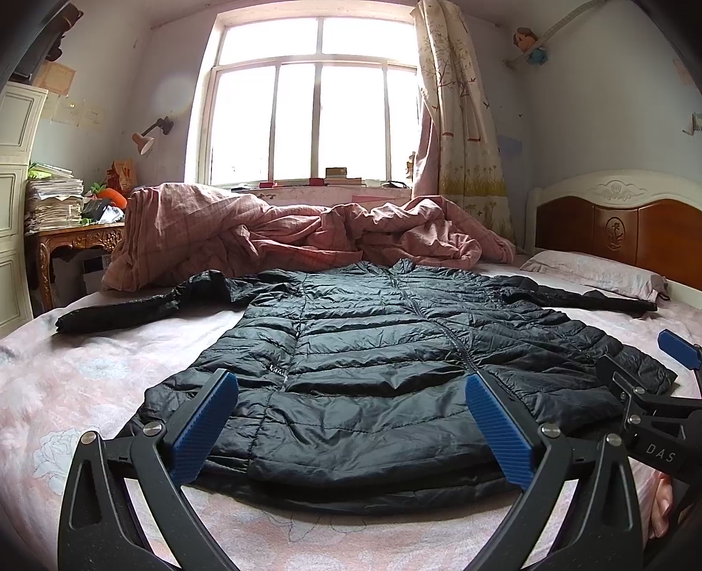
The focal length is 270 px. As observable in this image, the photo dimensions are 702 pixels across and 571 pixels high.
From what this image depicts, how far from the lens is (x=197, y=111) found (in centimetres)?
123.9

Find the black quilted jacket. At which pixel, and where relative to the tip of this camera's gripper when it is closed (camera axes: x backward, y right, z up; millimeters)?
(395, 352), offset (-130, 46, -23)

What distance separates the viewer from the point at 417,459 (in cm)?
11.7

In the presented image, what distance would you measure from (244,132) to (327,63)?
743 millimetres

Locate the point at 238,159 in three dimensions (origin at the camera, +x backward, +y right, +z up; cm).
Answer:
(-145.9, -70.4, 84.8)

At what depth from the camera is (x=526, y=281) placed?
574 millimetres

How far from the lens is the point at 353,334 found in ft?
1.03

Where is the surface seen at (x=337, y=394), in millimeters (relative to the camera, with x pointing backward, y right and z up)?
(-204, -10, -80)

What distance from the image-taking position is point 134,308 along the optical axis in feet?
1.06

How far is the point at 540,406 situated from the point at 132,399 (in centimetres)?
32.4

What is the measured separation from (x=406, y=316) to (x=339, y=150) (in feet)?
4.79

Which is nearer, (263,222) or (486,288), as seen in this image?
(486,288)

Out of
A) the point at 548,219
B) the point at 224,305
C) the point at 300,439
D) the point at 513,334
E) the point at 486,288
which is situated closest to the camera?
the point at 300,439

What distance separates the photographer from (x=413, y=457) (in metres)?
0.12

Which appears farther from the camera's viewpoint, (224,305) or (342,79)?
(342,79)

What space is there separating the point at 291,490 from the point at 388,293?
0.42 m

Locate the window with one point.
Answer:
[316, 101]

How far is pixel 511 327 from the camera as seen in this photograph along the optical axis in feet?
1.10

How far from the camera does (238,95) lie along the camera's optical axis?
1.34 m

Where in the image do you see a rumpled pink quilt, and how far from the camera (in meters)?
(285, 233), 0.788 meters
